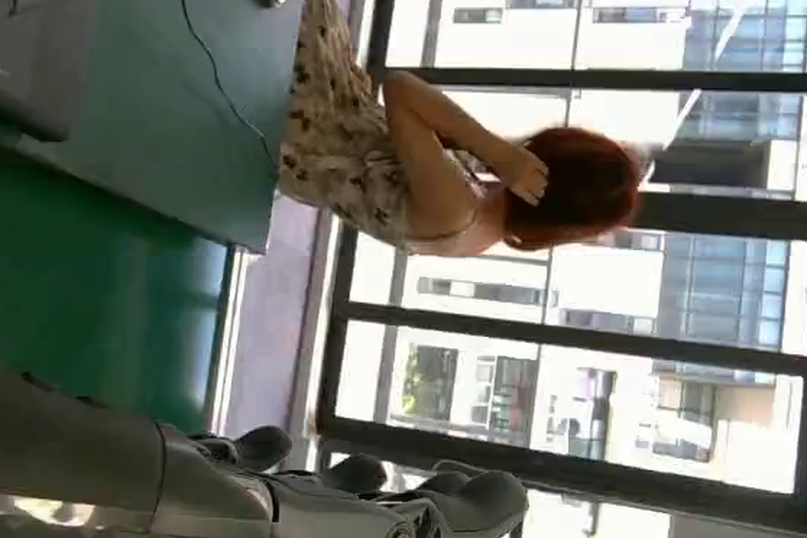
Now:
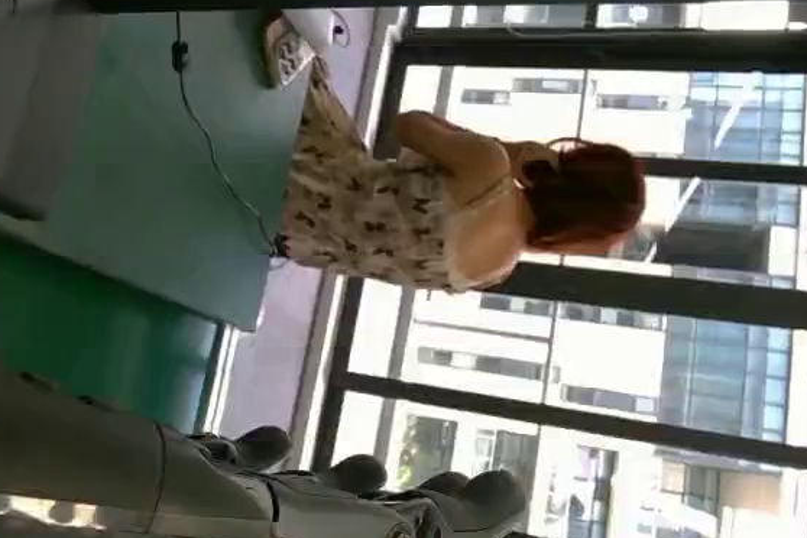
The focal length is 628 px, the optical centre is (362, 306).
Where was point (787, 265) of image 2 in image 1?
[786, 179]
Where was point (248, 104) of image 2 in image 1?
[247, 22]
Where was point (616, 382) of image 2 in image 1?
[614, 305]
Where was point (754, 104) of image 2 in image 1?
[756, 12]
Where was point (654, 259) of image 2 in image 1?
[652, 178]
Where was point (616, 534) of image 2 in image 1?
[615, 450]
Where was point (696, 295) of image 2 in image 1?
[694, 212]
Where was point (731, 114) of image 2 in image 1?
[732, 24]
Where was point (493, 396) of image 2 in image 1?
[493, 321]
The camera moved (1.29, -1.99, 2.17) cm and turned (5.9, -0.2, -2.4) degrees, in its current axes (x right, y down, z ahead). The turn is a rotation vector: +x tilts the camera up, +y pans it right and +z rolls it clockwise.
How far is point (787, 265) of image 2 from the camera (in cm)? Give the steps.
Match in image 1: (786, 179)
Lens distortion: small
Corrected for the turn = (786, 179) rotated by (-5.9, 0.2, 2.4) degrees = (787, 263)
Shift in y = 263 - 265 = -2 px, too small to triangulate
Depth ~ 223.2 cm
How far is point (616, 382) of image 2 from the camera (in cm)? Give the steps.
Match in image 1: (614, 305)
Lens distortion: small
Corrected for the turn = (614, 305) rotated by (-5.9, 0.2, 2.4) degrees = (617, 381)
Shift in x = 617 - 616 = 1 px, too small to triangulate
Depth ~ 233.9 cm
